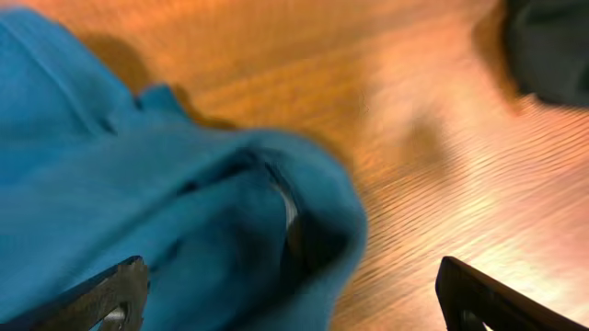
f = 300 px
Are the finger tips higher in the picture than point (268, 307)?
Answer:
Yes.
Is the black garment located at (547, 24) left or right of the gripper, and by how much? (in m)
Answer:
0.173 m right.
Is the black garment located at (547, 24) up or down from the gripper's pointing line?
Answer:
Up.
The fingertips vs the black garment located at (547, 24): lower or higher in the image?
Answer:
Lower.
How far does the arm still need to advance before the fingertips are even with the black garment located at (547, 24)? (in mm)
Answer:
154 mm.
